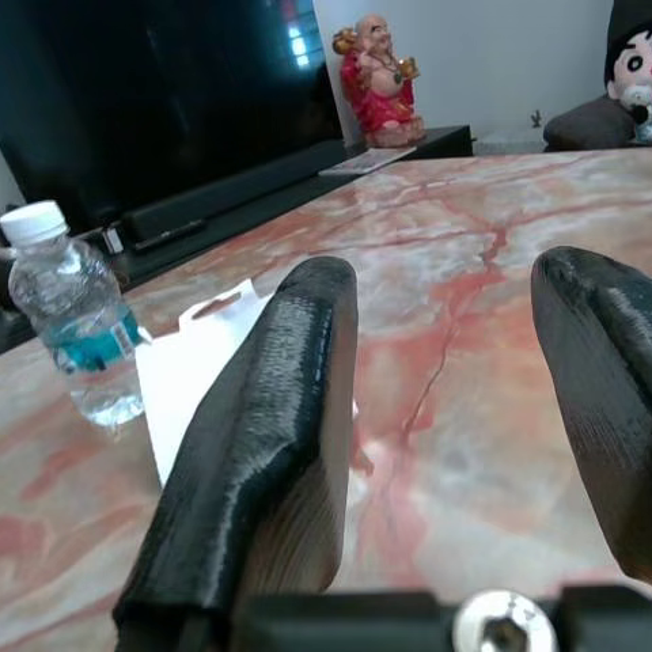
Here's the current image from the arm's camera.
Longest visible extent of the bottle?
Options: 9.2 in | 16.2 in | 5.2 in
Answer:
5.2 in
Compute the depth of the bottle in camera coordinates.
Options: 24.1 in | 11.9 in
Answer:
11.9 in
